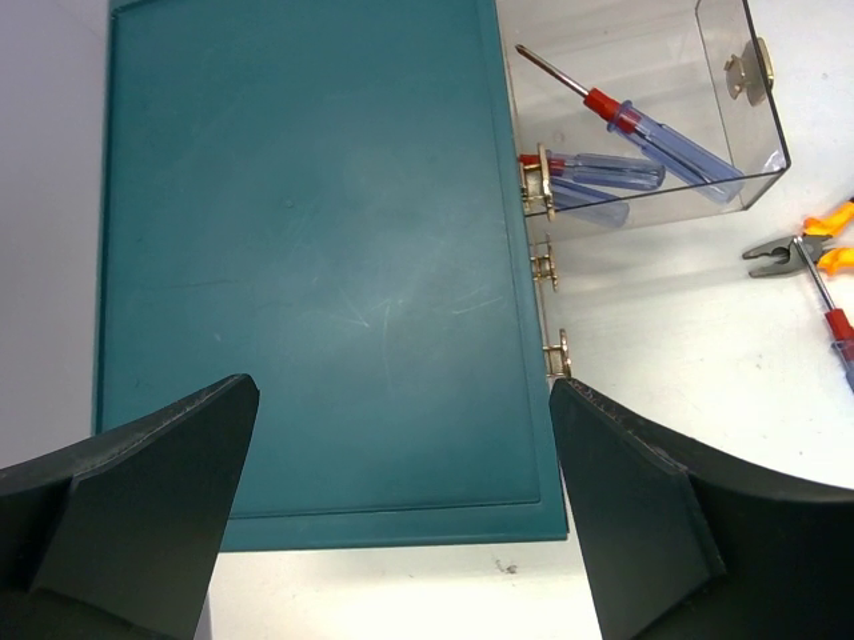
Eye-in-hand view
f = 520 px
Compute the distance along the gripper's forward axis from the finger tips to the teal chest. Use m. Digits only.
0.102
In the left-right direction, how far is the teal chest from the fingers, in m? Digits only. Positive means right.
-0.051
